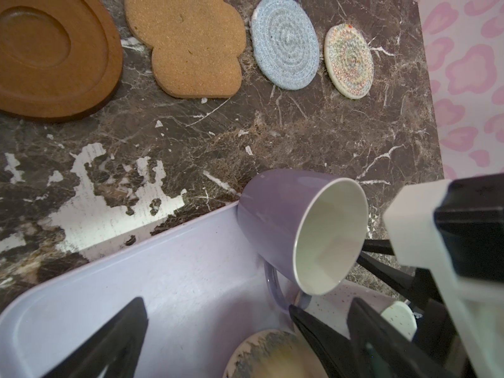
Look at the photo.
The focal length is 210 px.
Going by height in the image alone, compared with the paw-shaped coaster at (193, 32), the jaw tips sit lower.
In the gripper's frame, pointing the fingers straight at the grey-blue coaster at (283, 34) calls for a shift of 0.051 m right and 0.129 m up.
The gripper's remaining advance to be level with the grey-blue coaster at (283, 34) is 0.249 m.
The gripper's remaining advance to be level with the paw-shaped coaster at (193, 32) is 0.189 m.
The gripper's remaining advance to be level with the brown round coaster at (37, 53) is 0.118 m.
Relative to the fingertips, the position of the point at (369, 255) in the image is higher.
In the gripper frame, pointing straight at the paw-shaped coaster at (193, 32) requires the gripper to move up.
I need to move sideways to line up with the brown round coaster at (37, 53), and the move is 0.148 m left.
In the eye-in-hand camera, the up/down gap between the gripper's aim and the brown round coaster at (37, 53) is 0.101 m up.
